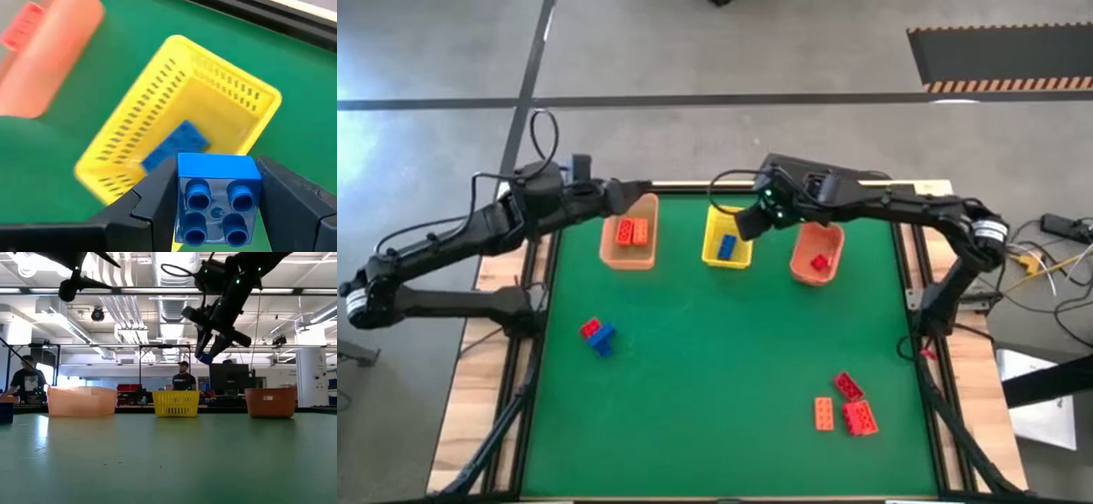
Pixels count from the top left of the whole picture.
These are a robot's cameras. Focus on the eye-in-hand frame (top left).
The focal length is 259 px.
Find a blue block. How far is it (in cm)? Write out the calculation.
Pixel: (216, 200)
Edges: (216, 243), (220, 155)
Span in pixels = sqrt((220 - 216)^2 + (243 - 155)^2) = 88 px
True span ≈ 3.5 cm
Distance from the camera = focal length * true span / span in pixels = 259 * 3.5 / 88 = 10.3 cm
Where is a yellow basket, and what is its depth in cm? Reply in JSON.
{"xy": [176, 129], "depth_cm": 25.0}
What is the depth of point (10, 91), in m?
0.266
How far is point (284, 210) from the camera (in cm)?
7.7
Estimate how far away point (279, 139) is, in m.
0.253
